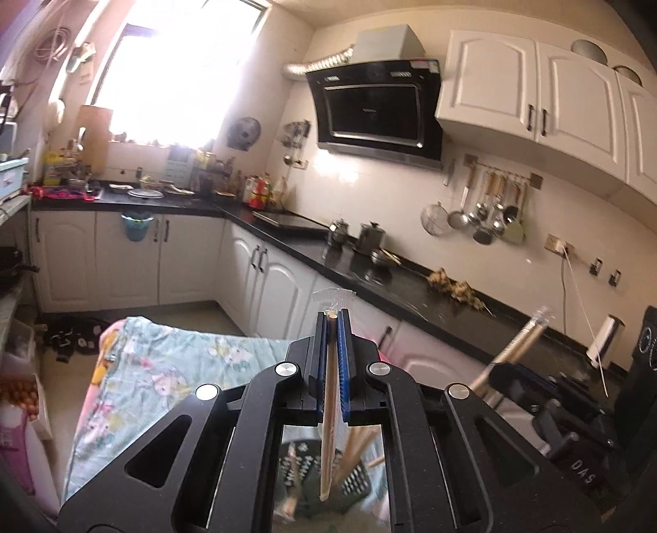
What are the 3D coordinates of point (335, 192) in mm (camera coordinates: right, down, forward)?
(47, -457, 1635)

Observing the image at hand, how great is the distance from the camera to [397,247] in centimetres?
135.8

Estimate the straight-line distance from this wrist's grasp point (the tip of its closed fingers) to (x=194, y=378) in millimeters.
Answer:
483

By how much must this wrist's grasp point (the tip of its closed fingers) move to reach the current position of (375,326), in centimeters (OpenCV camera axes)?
(16.4, 18.6, 70.6)

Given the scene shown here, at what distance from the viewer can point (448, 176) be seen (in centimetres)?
115.6

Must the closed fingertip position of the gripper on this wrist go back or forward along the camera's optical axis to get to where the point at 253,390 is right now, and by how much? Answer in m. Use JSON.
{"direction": "back", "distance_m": 0.064}

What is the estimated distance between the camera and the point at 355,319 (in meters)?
0.89

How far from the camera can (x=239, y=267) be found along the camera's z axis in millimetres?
1389

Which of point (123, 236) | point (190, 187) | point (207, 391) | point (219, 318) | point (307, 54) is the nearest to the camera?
point (207, 391)

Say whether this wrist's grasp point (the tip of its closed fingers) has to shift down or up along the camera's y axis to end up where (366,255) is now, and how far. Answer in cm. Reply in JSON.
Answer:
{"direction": "up", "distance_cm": 6.8}

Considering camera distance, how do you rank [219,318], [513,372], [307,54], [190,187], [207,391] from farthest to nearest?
[307,54] > [190,187] > [219,318] > [513,372] > [207,391]

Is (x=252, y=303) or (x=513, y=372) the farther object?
(x=252, y=303)

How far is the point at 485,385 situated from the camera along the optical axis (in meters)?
0.12

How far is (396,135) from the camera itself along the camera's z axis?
120.2cm

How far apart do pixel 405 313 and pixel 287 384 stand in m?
0.73

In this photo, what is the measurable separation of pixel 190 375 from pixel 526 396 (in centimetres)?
57.4

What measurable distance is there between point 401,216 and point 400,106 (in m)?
0.60

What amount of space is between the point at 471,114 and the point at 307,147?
4.219ft

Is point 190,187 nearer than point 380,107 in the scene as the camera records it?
No

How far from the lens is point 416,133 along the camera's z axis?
1.11m

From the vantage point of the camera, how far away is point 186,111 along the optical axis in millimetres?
1442

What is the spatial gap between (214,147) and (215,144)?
2.2 centimetres

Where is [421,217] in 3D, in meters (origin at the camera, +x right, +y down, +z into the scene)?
(0.489, -0.230, 1.248)

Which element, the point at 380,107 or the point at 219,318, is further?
the point at 219,318

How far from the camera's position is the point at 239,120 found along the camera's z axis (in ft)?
5.68

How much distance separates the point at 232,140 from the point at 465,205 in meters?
1.73

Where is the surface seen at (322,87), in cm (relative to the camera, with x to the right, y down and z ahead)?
(-3.2, -108.4, 130.5)
